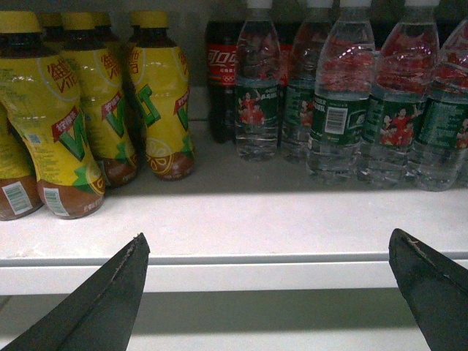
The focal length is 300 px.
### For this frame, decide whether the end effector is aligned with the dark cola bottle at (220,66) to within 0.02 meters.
No

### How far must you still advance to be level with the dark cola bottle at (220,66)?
Around 0.395 meters

